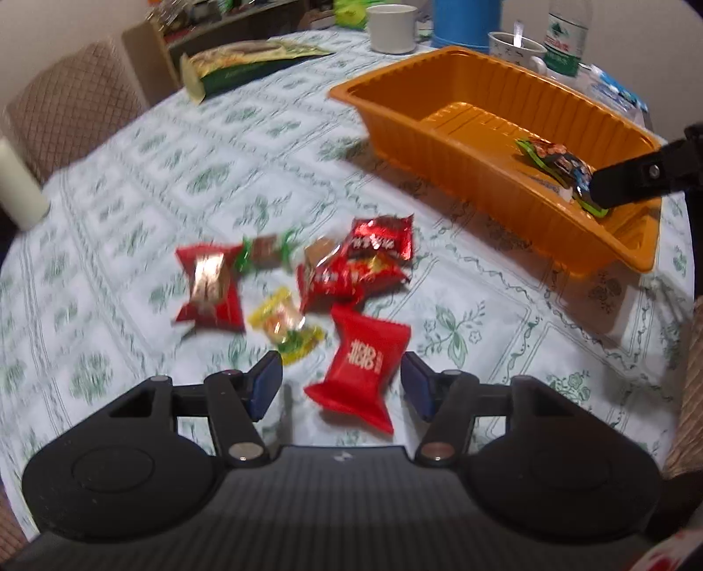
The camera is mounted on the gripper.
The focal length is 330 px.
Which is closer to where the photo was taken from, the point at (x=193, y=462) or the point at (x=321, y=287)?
point at (x=193, y=462)
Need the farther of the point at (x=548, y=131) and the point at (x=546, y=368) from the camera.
point at (x=548, y=131)
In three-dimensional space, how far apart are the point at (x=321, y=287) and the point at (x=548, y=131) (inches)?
12
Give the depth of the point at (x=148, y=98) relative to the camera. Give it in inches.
40
